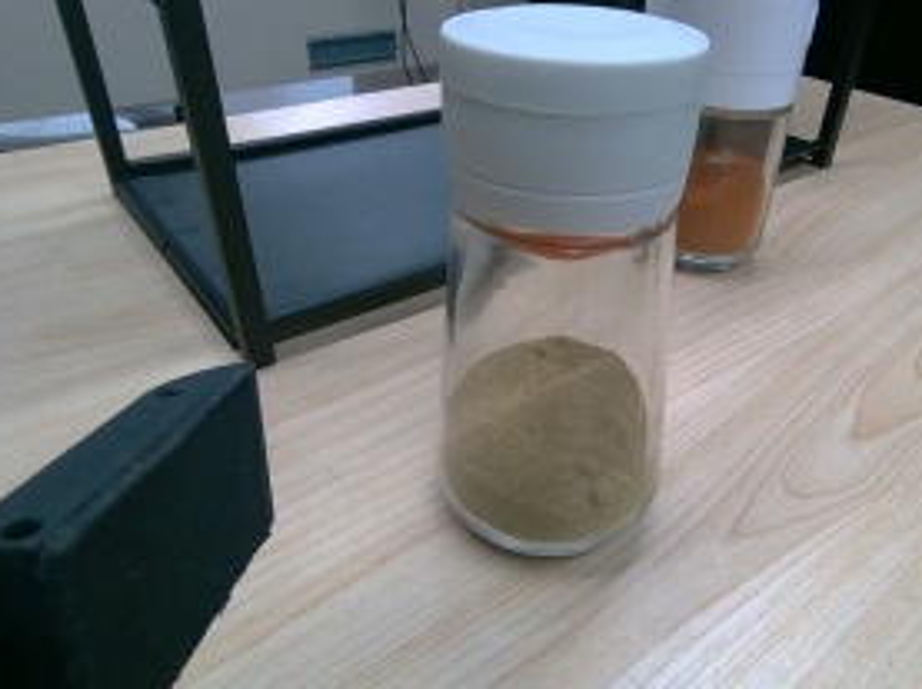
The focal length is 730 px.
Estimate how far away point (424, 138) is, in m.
0.50
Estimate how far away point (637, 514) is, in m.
0.22
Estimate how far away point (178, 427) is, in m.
0.07
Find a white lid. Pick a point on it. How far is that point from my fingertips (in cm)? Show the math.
Where the fingertips would meet: pixel (594, 391), depth: about 11.4 cm
White lid: pixel (574, 81), depth: about 14.1 cm
Ahead = object depth - fingertip depth = 14.1 - 11.4 = 2.7 cm
Right of the fingertips: about -0.1 cm
Down from the fingertips: about -5.9 cm
Distance = sqrt(ahead^2 + right^2 + down^2) = sqrt(2.7^2 + (-0.1)^2 + (-5.9)^2) = 6.5 cm
